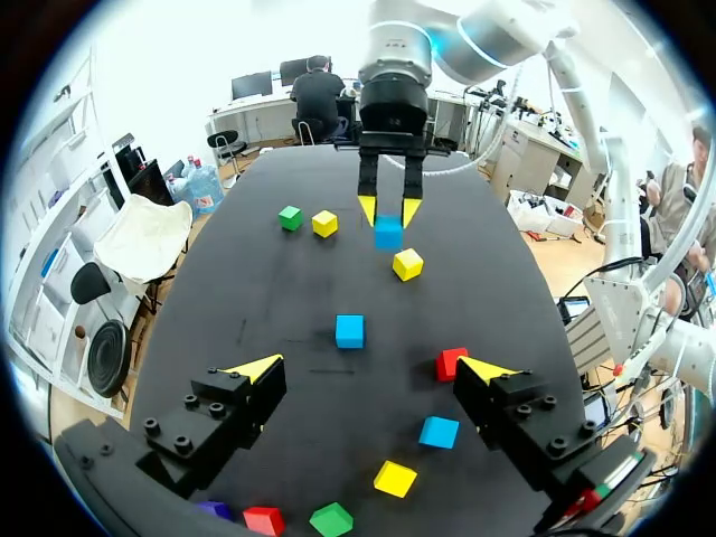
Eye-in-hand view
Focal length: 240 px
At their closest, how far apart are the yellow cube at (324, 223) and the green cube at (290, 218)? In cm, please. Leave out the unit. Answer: 3.0
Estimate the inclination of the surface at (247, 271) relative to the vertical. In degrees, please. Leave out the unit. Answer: 90
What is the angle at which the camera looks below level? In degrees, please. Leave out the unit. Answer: 50
